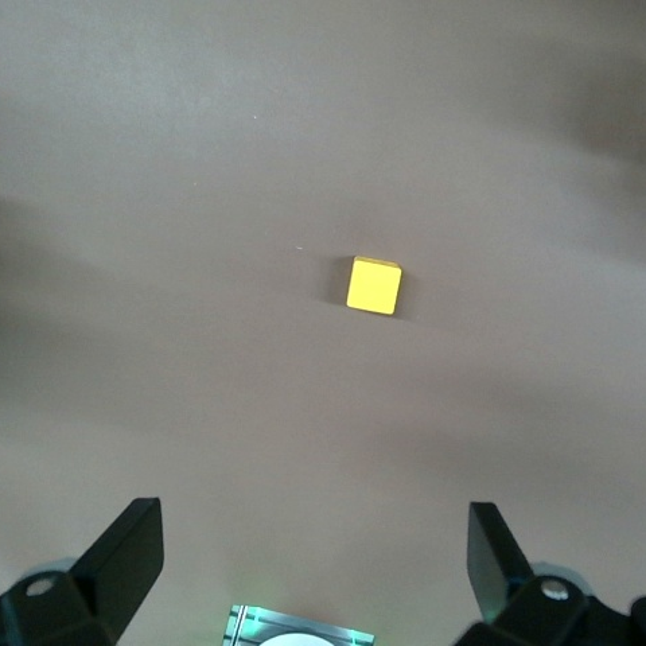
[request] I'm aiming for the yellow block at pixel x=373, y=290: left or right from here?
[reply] right
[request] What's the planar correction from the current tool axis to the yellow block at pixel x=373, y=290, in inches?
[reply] right 1.3 in, then up 2.0 in
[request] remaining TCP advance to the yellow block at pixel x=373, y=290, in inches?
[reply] 15.1 in
